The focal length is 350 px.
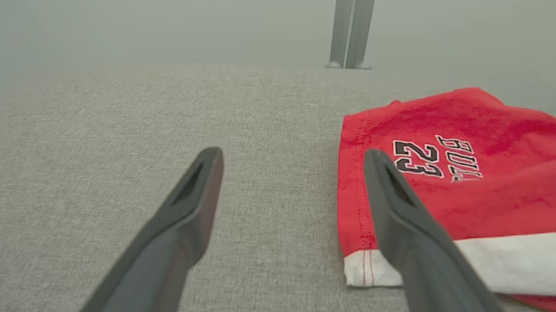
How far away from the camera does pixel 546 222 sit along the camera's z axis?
0.193m

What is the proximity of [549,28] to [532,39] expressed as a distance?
0.038 meters

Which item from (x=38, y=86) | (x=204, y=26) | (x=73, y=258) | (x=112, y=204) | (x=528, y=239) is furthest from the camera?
(x=204, y=26)

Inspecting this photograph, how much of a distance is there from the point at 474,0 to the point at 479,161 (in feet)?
1.943

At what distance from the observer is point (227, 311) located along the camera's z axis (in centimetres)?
18.7

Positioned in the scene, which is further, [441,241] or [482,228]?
[482,228]

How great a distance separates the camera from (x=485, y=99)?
0.867 ft

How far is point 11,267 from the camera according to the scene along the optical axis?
0.669 ft

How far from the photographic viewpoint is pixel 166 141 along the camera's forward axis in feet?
0.963

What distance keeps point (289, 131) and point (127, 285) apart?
9.81 inches

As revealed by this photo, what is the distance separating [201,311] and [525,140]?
0.255 m

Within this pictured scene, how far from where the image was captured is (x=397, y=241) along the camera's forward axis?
0.080 m

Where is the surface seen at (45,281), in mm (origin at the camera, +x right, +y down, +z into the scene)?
(-131, 71, 198)

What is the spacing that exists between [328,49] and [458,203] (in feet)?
1.988

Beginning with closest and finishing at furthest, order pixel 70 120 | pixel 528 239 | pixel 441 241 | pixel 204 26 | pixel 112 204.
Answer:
pixel 441 241, pixel 528 239, pixel 112 204, pixel 70 120, pixel 204 26

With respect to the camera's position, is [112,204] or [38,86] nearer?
[112,204]

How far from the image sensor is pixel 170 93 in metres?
0.362

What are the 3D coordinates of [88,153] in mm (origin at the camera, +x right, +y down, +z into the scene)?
(-153, -2, 282)

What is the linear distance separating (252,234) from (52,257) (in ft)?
0.392

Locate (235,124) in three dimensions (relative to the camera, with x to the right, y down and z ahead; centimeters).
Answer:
(-3.8, -2.9, 31.5)

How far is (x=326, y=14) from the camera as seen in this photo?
701 millimetres

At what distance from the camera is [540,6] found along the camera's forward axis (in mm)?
683
